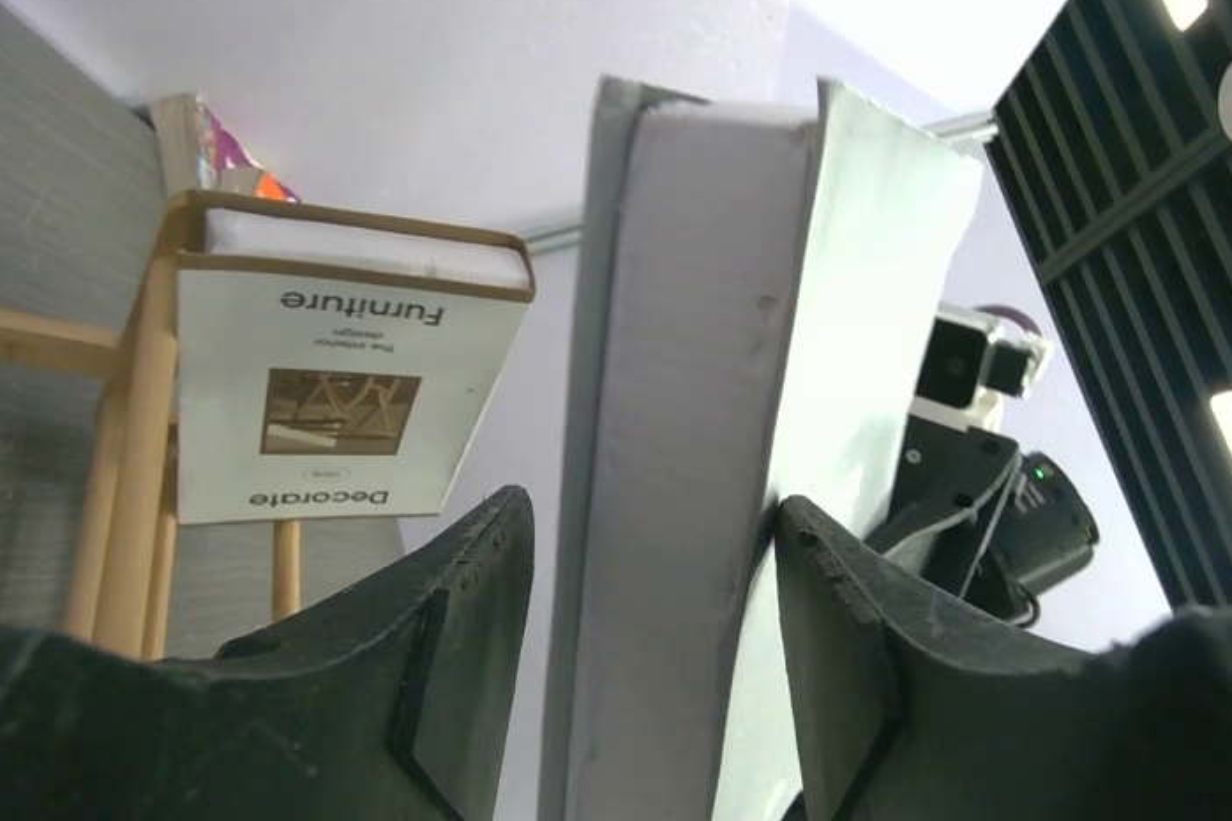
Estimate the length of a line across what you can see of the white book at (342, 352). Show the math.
Actual size: about 15.3 cm
Opposite edges: (180, 358), (510, 346)
Apparent size = sqrt((510 - 180)^2 + (358 - 346)^2) = 330 px
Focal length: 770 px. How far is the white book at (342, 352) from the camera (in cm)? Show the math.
Distance from the camera = focal length * actual size / apparent size = 770 * 15.3 / 330 = 35.7 cm
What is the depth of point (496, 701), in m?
0.112
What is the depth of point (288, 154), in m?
0.749
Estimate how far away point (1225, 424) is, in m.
2.004
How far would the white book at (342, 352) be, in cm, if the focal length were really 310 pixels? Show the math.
Distance from the camera = focal length * actual size / apparent size = 310 * 15.3 / 330 = 14.4 cm
